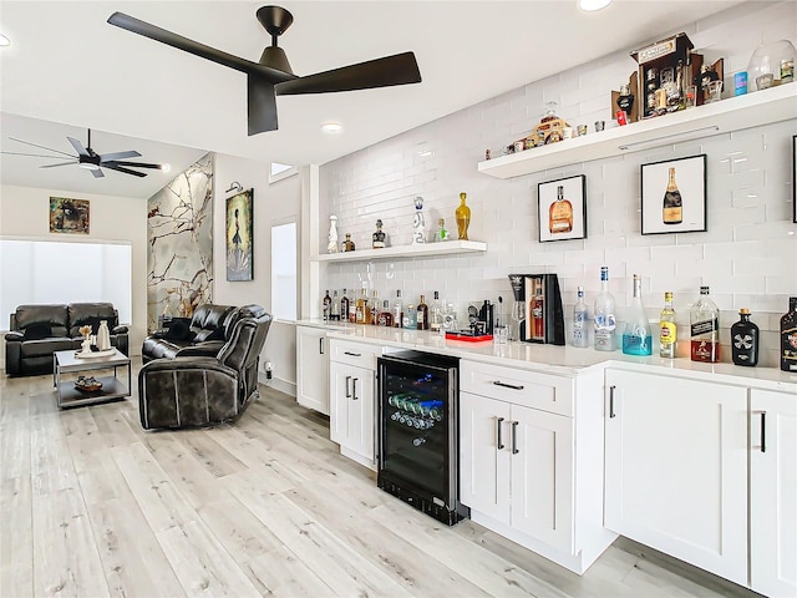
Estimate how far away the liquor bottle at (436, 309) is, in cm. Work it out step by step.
Edge pixels: (435, 291), (437, 332)
Real size ≈ 32.2 cm
Apparent size = √((437 - 435)² + (332 - 291)²) = 41 px
Focal length ≈ 430 px
Distance from the camera = focal length · real size / apparent size = 430 · 32.2 / 41 = 337.7 cm
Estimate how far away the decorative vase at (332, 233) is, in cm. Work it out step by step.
Edge pixels: (334, 214), (331, 253)
Real size ≈ 38.8 cm
Apparent size = √((334 - 331)² + (253 - 214)²) = 39 px
Distance from the camera = focal length · real size / apparent size = 430 · 38.8 / 39 = 427.8 cm
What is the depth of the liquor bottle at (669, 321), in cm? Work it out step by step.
Edge pixels: (668, 291), (667, 358)
Real size ≈ 32.3 cm
Apparent size = √((668 - 667)² + (358 - 291)²) = 67 px
Distance from the camera = focal length · real size / apparent size = 430 · 32.3 / 67 = 207.3 cm
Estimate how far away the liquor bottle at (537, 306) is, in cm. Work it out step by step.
Edge pixels: (537, 279), (537, 341)
Real size ≈ 37.9 cm
Apparent size = 341 - 279 = 62 px
Distance from the camera = focal length · real size / apparent size = 430 · 37.9 / 62 = 262.9 cm
